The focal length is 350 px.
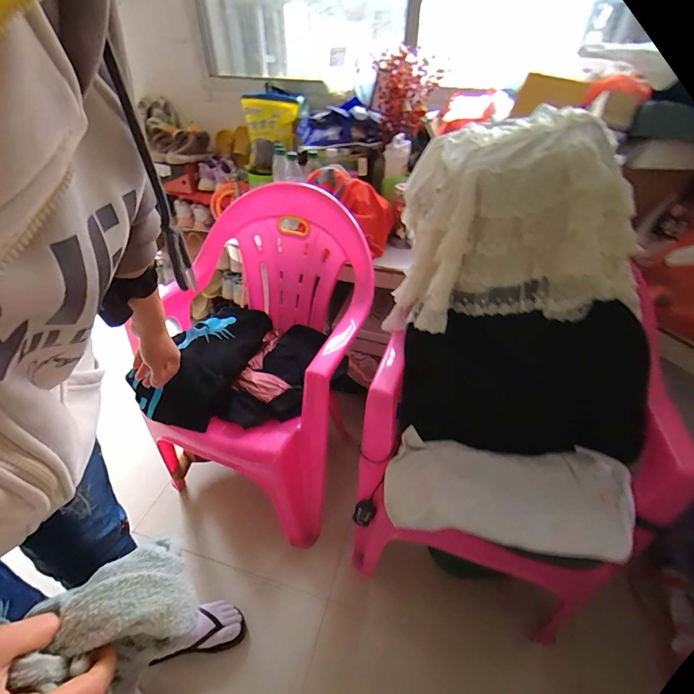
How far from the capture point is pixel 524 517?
61.8cm

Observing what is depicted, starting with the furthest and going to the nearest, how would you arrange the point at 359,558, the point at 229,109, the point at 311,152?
the point at 229,109
the point at 311,152
the point at 359,558

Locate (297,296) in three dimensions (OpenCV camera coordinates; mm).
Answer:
(-142, -145, 1007)

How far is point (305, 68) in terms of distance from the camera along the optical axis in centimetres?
126.1

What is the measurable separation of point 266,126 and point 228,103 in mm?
270

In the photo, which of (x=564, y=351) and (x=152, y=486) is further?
(x=152, y=486)

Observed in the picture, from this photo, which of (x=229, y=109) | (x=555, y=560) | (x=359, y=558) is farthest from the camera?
(x=229, y=109)

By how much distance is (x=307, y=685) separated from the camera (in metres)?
0.791

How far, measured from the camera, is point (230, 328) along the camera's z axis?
95.9cm

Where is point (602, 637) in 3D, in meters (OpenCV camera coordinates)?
(0.616, 0.701, 0.839)

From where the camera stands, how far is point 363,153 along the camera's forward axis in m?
1.100

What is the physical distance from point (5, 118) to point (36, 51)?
0.030m

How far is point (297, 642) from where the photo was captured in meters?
0.840

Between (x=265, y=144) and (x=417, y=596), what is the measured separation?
1437 mm

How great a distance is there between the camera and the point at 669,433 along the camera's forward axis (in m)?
0.570

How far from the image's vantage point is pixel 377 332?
1126mm

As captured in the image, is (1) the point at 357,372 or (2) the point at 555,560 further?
(1) the point at 357,372

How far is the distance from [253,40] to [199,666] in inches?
77.67

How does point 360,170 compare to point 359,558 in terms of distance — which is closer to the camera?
point 359,558

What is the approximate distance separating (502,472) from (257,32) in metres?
1.700

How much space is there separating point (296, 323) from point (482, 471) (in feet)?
2.025

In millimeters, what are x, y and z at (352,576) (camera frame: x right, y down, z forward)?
(15, 615, 934)

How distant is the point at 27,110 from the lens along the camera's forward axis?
0.136 metres
